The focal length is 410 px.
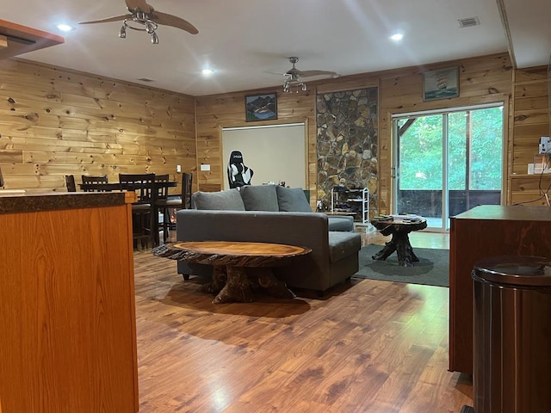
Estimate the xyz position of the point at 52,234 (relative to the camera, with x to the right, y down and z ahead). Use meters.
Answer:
(-0.68, 0.08, 1.25)

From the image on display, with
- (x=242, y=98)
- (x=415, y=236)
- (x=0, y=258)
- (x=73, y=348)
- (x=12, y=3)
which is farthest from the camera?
(x=242, y=98)

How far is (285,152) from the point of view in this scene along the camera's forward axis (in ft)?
27.1

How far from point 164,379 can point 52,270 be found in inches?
41.0

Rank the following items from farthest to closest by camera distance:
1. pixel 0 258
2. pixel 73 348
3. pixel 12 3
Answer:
1. pixel 12 3
2. pixel 73 348
3. pixel 0 258

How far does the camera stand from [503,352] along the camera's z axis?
147 cm

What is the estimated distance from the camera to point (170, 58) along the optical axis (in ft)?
19.8

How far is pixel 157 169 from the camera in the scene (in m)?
8.08

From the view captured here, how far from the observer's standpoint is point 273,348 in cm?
238

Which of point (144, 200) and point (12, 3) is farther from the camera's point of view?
point (144, 200)

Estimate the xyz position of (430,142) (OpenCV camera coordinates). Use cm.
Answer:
(264, -109, 698)

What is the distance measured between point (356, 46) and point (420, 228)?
2.78 m

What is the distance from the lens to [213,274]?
3.60m

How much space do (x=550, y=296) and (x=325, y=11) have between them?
386 centimetres

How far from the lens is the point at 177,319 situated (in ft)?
9.56

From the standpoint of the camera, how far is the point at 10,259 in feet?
3.71

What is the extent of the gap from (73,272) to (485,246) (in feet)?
5.42

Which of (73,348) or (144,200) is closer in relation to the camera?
(73,348)

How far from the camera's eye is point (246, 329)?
2680mm

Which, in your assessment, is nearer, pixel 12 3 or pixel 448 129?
pixel 12 3

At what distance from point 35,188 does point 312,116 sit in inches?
190

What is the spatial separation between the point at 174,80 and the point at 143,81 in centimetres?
56

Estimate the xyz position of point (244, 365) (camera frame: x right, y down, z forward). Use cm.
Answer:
(-17, 84, 218)
